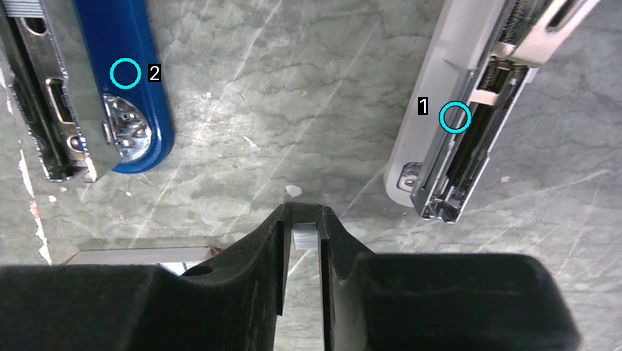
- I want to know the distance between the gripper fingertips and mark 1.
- 78 millimeters away.
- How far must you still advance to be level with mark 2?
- 16 millimeters.
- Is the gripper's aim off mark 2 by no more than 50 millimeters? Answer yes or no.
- no
